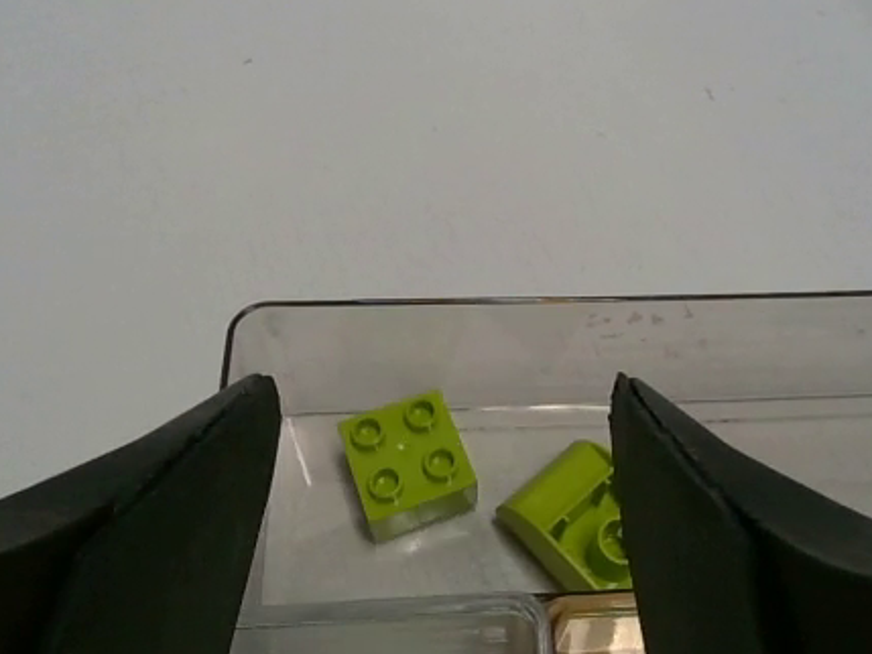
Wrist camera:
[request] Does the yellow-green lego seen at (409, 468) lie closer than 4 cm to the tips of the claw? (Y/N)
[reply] N
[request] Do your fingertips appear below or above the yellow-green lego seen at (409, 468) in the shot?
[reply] above
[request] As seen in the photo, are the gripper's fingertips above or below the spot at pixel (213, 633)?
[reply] above
